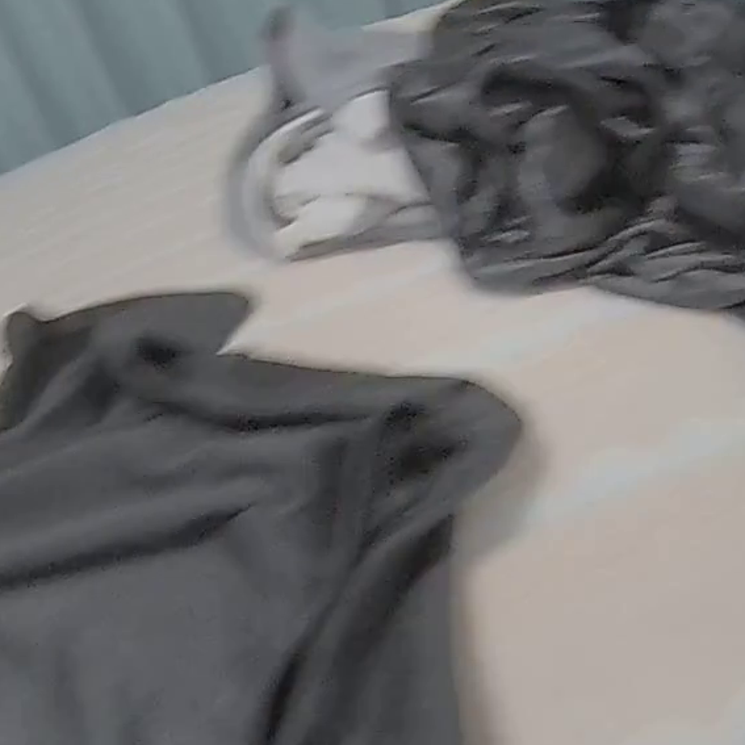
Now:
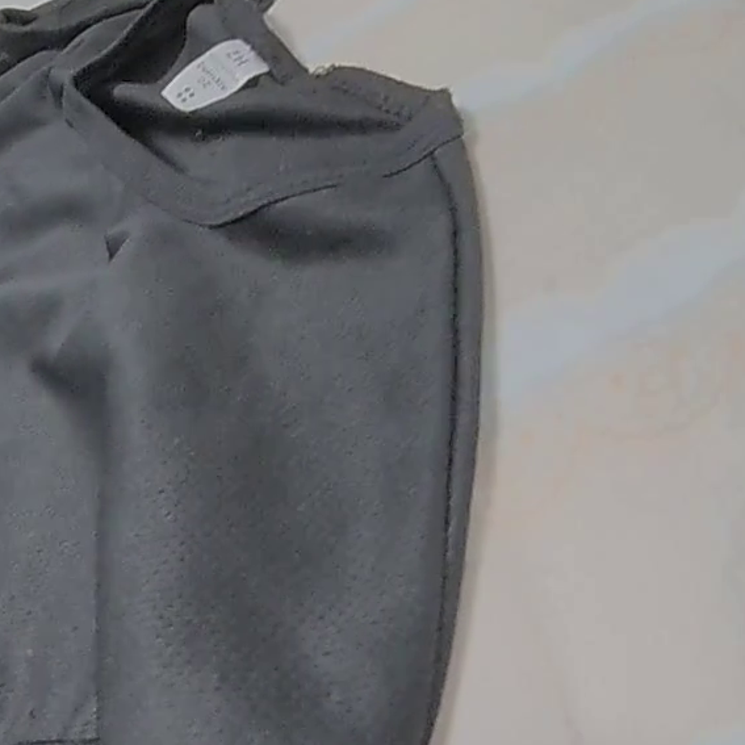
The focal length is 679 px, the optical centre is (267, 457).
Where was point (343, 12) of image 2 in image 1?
out of view
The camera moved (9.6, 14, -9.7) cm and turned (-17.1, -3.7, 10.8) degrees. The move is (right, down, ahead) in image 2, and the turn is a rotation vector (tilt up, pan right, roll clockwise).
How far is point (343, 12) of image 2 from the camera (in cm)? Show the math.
Match in image 1: out of view, so can't triangulate
Depth by eye ≈ 21.2 cm
